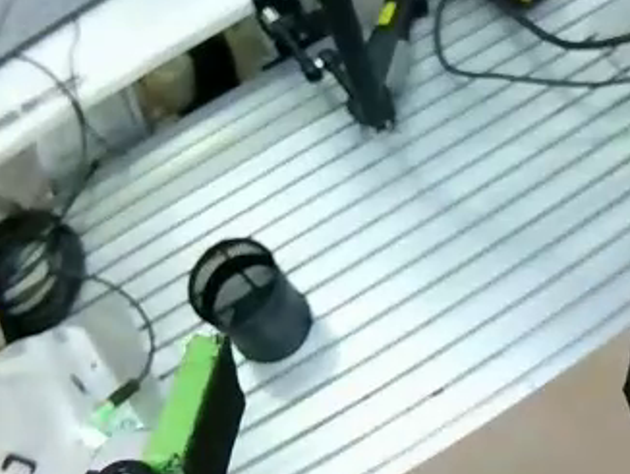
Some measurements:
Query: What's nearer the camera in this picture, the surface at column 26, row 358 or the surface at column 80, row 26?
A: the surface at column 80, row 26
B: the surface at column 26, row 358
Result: B
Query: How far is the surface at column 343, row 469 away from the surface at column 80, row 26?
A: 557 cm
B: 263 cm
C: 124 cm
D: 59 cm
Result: D
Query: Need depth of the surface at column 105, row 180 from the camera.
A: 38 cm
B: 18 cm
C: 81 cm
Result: C
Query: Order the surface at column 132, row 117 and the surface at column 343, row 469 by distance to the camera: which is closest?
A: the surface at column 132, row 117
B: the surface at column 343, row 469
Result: B
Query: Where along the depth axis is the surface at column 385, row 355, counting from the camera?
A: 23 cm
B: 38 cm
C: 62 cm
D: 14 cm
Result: C
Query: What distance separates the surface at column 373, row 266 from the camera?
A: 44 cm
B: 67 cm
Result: B
